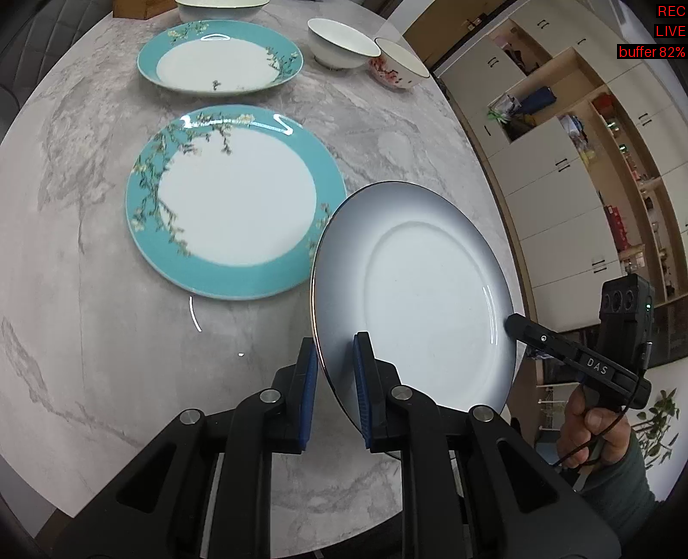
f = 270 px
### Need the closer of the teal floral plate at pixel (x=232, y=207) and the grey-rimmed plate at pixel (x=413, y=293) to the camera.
the grey-rimmed plate

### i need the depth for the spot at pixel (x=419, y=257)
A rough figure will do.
approx. 17 centimetres

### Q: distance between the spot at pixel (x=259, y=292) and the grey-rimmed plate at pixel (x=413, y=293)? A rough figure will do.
approx. 11 centimetres

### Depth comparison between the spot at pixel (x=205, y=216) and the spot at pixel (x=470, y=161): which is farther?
the spot at pixel (x=470, y=161)

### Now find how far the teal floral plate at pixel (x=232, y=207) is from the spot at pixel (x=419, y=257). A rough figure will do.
approx. 15 centimetres

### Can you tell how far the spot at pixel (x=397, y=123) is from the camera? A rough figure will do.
approx. 36 centimetres

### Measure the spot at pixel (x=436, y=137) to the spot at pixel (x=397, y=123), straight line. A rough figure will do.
approx. 9 centimetres

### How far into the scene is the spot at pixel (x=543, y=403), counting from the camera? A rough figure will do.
approx. 183 centimetres

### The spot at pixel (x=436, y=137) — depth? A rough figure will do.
approx. 40 centimetres

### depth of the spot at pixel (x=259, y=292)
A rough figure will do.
approx. 19 centimetres

